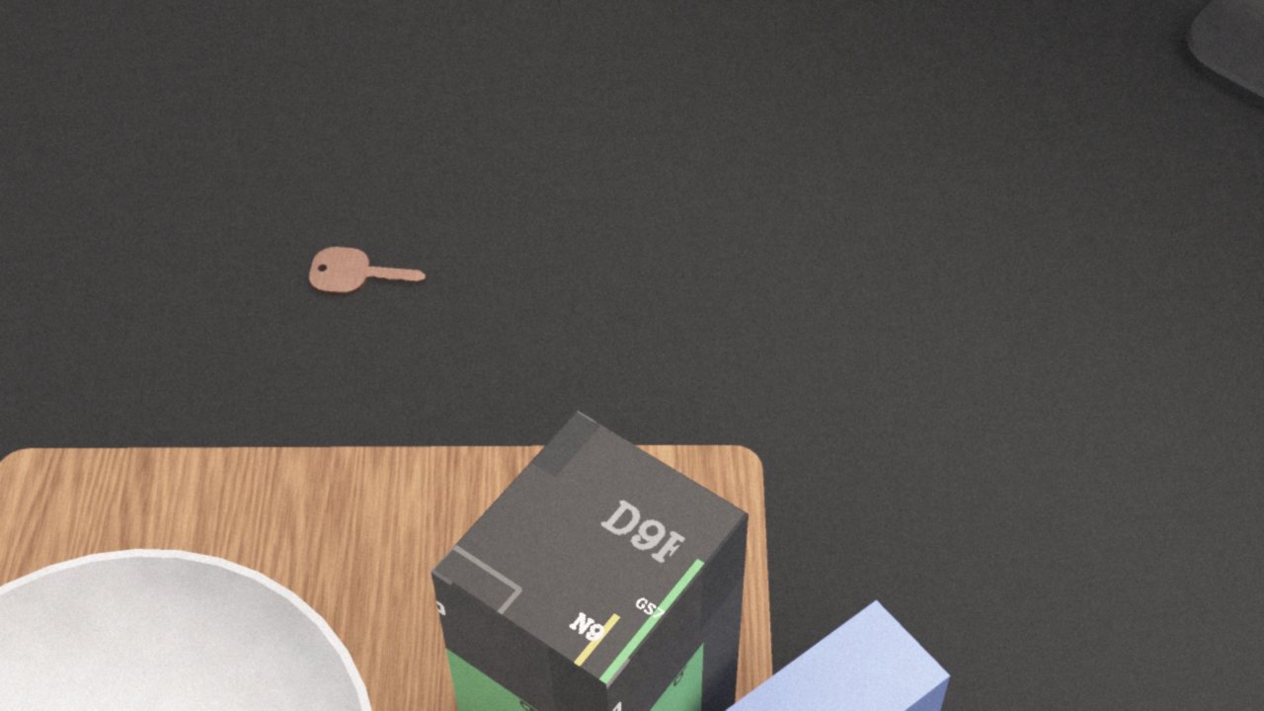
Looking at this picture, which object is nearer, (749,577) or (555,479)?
(555,479)

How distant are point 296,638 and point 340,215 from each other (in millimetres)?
224

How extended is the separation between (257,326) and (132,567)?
0.468 feet

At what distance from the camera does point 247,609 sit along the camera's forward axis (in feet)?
2.144

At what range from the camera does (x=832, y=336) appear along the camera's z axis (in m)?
0.759

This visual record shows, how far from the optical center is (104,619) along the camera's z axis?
2.165 ft

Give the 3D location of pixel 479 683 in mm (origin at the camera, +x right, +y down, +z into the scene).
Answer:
(-48, 104, 587)

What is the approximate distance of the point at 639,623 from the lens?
0.533 meters

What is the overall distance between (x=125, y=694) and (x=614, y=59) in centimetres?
36.7

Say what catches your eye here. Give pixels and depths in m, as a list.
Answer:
- box (595, 586): 0.541 m

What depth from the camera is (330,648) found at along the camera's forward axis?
63.3 cm

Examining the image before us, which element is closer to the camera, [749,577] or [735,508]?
[735,508]

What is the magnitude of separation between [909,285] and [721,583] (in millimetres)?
246

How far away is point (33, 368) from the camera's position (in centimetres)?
75.5

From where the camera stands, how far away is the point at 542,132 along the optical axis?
83.0cm

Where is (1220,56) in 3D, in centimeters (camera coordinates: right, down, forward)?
(26.6, -13.5, 83.9)

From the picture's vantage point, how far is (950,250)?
78.6cm

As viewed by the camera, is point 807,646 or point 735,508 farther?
point 807,646
